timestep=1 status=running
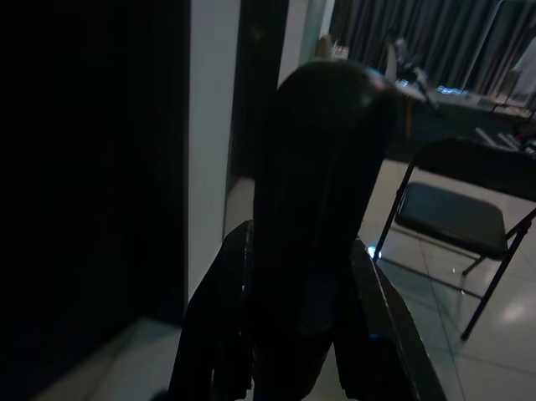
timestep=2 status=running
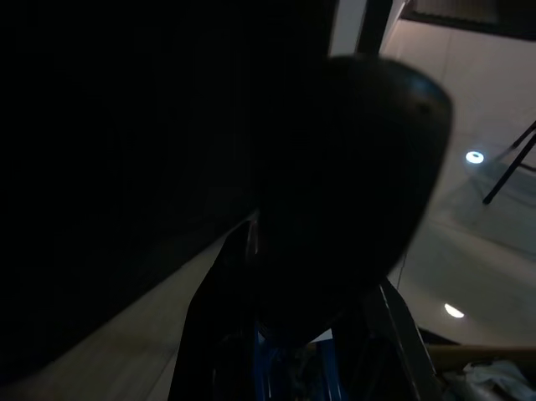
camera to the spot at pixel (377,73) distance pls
Roughly 7.6 centimeters.
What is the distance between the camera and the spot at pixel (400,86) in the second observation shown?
I'd say 7.4 centimeters.
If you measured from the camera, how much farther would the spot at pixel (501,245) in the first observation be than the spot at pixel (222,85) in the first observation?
16.9 centimeters.
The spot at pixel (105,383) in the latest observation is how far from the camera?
Looks like 82.9 centimeters.
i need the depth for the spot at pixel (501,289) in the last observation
About 92.7 centimeters from the camera.
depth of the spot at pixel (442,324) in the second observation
Around 86.6 centimeters.
